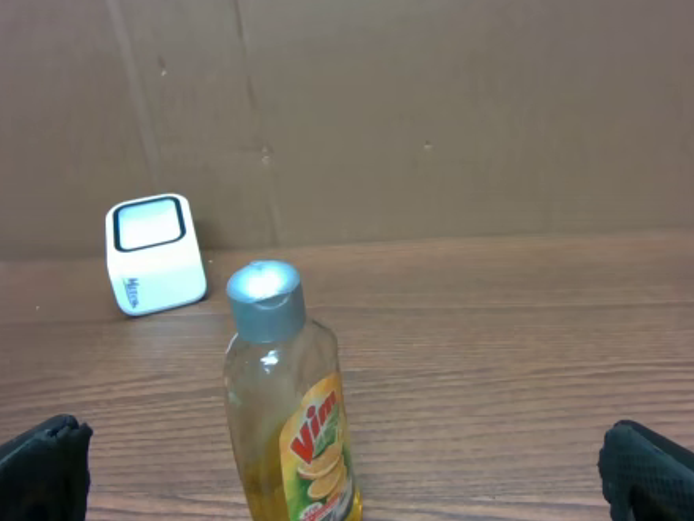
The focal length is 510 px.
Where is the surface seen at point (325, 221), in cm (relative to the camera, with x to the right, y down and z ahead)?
(-2.6, -4.8, 64.1)

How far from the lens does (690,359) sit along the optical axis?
37.9cm

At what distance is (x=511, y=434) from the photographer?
334 mm

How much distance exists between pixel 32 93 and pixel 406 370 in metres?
0.55

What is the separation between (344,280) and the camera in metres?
0.56

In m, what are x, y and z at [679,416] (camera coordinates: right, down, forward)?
(0.220, 0.103, 0.331)

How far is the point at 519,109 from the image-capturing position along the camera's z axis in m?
0.55

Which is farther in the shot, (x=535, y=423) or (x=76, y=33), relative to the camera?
(x=76, y=33)

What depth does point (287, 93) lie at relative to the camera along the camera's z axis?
0.57m

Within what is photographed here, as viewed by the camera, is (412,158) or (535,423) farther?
(412,158)

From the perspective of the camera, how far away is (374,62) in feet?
1.80

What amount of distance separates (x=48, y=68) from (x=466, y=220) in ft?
1.72

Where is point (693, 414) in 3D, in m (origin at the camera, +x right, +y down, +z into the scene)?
(0.229, 0.102, 0.331)

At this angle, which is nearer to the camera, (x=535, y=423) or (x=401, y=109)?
(x=535, y=423)

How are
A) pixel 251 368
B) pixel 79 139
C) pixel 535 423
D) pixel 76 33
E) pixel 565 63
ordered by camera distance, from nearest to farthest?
1. pixel 251 368
2. pixel 535 423
3. pixel 565 63
4. pixel 76 33
5. pixel 79 139

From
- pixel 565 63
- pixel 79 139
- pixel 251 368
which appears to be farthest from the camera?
pixel 79 139

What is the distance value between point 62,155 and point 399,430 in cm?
55.2

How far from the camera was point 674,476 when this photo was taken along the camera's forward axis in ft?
0.24

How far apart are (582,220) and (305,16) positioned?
1.280 feet

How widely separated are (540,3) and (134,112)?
1.523ft

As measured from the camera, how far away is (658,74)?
0.52 m

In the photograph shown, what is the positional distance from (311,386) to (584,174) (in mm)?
472

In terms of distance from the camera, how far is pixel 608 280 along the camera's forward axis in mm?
498
